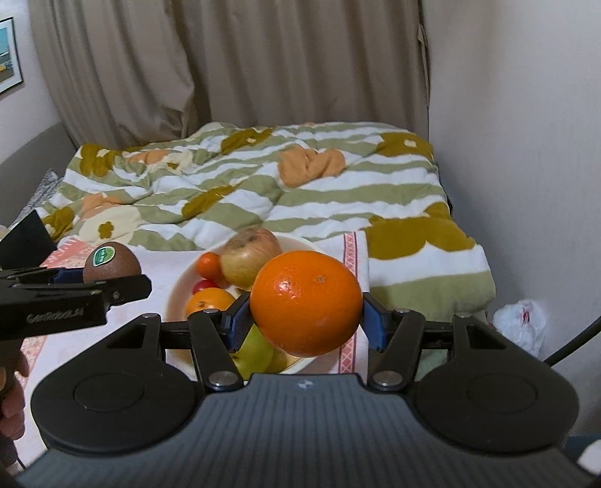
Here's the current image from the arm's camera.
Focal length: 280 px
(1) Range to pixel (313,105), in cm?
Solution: About 128.4cm
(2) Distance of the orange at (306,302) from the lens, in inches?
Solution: About 4.4in
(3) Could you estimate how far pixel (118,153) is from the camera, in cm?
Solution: About 104.4cm
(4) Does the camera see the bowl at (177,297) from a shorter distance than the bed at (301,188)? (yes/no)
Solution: Yes
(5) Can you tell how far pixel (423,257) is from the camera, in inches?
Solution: About 17.3in
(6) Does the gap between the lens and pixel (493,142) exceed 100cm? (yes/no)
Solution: No
